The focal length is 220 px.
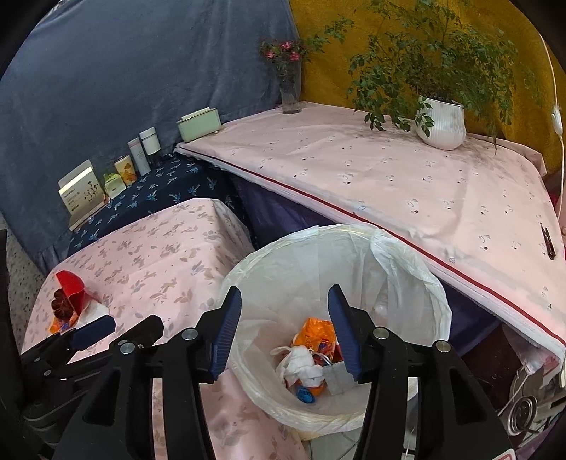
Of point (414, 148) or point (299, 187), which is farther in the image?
point (414, 148)

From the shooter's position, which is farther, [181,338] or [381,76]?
[381,76]

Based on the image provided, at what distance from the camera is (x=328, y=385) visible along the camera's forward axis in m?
0.304

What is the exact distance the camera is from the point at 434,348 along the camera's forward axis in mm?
61

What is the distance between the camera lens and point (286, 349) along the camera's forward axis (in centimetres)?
35.4

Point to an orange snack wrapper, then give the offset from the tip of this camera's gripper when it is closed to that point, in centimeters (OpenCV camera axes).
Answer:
[315,333], offset (5.2, 12.8, 22.4)

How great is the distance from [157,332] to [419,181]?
43.8 centimetres

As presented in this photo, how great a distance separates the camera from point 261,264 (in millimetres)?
293

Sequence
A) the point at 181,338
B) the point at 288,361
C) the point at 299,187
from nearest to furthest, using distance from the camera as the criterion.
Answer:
the point at 181,338 → the point at 288,361 → the point at 299,187

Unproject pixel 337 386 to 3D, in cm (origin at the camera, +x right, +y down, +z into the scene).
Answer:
(9.0, 25.1, 30.1)

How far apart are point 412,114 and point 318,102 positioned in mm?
719

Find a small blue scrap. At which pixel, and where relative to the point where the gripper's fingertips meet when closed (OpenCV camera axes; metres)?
[305,395], offset (0.036, 0.242, 0.186)

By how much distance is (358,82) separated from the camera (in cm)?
44.6

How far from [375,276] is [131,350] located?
0.306 m

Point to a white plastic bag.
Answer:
(400, 280)

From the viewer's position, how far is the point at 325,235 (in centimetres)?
31.1

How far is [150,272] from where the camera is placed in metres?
0.324

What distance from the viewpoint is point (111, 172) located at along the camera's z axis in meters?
0.785

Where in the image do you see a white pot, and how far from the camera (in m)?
(440, 122), 0.396 m

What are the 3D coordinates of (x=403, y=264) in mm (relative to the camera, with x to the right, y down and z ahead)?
(148, 33, 243)

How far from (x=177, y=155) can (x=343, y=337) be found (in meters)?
1.145
